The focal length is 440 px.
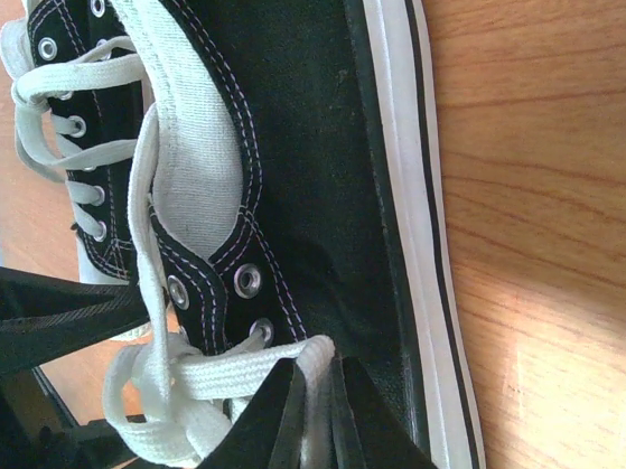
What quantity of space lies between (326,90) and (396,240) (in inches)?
1.55

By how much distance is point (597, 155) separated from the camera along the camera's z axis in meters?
0.093

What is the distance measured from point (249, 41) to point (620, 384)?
4.68 inches

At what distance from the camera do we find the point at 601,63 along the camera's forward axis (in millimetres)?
90

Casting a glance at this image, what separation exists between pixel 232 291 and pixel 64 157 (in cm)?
13.4

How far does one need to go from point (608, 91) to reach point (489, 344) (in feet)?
0.222

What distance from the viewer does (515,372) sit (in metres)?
0.115

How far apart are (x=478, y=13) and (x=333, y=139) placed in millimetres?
47

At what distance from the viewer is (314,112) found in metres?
0.107

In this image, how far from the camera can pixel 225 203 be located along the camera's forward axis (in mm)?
123

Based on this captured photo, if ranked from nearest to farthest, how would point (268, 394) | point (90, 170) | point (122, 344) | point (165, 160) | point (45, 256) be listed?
point (268, 394), point (165, 160), point (90, 170), point (122, 344), point (45, 256)

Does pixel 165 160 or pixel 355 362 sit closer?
pixel 355 362

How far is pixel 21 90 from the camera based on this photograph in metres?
0.176

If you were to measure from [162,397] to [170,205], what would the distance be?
50 millimetres

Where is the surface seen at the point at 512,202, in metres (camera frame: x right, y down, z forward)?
(0.049, -0.008, 0.108)

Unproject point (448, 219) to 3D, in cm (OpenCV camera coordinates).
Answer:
(3.7, -0.4, 12.1)

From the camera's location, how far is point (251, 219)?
0.416 feet

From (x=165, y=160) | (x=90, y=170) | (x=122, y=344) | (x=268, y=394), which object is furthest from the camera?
(x=122, y=344)

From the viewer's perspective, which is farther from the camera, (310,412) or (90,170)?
(90,170)

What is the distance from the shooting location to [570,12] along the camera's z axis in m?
0.092

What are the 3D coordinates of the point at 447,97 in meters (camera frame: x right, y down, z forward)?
(0.036, -0.036, 0.115)

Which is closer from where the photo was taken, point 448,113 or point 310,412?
point 310,412

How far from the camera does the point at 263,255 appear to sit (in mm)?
128
